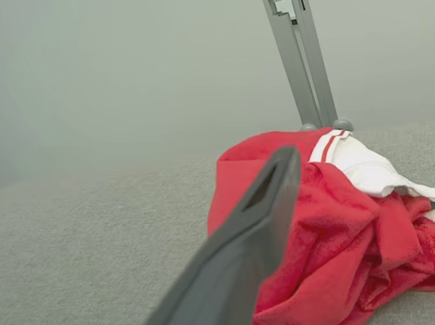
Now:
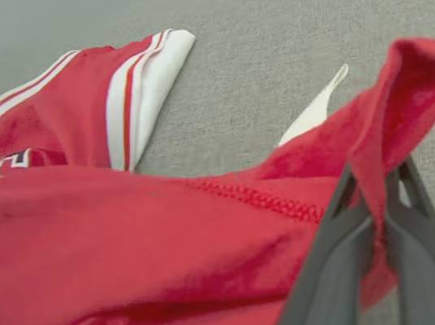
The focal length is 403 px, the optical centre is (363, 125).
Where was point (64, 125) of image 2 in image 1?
hidden
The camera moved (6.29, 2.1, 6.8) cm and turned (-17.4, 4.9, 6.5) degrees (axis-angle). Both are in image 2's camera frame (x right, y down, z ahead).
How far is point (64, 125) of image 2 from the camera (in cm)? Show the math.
Same point in image 1: hidden, so can't triangulate
Depth by eye ~ 22.5 cm
